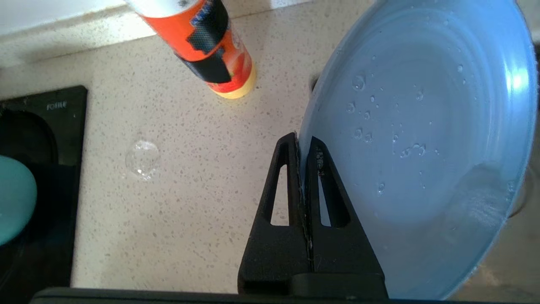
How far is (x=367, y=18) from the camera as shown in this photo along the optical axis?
126 mm

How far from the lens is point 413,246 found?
19.5cm

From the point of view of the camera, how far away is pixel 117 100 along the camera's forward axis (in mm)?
342

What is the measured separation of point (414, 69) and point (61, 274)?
1.310ft

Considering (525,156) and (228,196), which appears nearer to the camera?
(525,156)

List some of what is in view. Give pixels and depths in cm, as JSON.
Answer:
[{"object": "orange bottle", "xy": [206, 46], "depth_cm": 20.5}, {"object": "teal bowl", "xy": [12, 203], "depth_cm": 30.8}, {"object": "grey-blue plate", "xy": [417, 139], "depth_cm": 18.0}]

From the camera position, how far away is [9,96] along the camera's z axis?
381 mm

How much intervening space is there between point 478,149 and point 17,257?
19.06 inches

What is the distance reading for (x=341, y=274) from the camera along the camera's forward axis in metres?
0.070

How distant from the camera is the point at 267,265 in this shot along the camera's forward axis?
2.91 inches

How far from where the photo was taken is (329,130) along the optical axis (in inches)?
5.72

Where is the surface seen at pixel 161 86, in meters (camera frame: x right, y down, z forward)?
(-0.134, -0.082, 0.333)

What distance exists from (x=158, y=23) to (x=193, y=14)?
2.3 cm

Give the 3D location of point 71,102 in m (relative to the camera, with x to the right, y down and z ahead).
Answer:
(-0.260, -0.067, 0.352)

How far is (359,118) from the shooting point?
155 mm

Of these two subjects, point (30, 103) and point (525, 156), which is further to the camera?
point (30, 103)

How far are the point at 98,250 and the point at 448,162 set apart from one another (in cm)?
35.4
